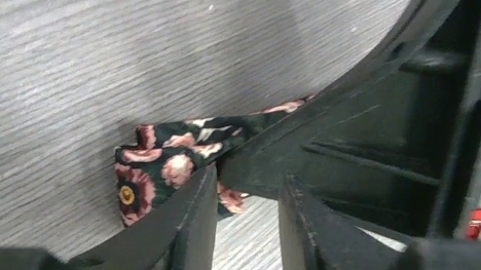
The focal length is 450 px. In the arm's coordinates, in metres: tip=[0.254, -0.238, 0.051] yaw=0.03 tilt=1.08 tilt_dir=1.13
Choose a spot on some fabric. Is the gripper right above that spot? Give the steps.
Fabric: pixel (178, 146)
Spot straight below the gripper: (179, 171)
Error right in the image ~ -0.007 m
Error up in the image ~ 0.010 m
Image right, in the arm's axes = (cos(yaw), sin(yaw)) = (cos(0.03), sin(0.03)) = (1.000, 0.030)
Image up, in the arm's axes = (-sin(yaw), cos(yaw)) = (-0.030, 1.000)
Move = error right * image right + error up * image up = -0.007 * (1.000, 0.030) + 0.010 * (-0.030, 1.000) = (-0.007, 0.010) m
New position = tip + move = (0.254, -0.238) + (-0.007, 0.010) = (0.247, -0.228) m
Length of the move = sqrt((-0.007)**2 + 0.010**2) = 0.012 m
Lined up (within 0.02 m)? 0.012 < 0.02, so yes
